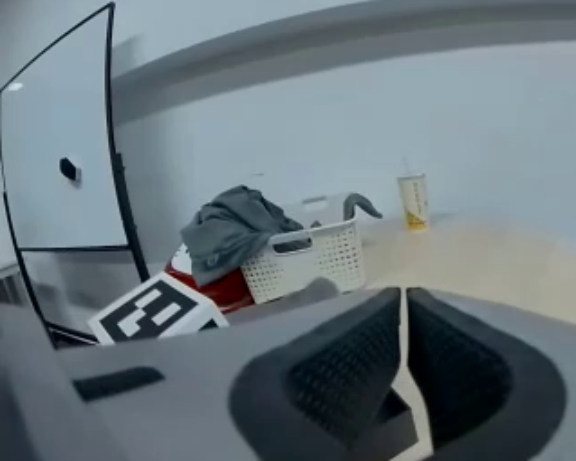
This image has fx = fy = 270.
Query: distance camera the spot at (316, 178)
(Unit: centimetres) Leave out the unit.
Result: 102.8
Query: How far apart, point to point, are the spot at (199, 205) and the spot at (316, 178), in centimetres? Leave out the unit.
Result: 53.7
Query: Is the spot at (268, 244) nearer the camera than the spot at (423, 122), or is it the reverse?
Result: spot at (268, 244)
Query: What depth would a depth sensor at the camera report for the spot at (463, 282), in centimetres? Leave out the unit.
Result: 41.1
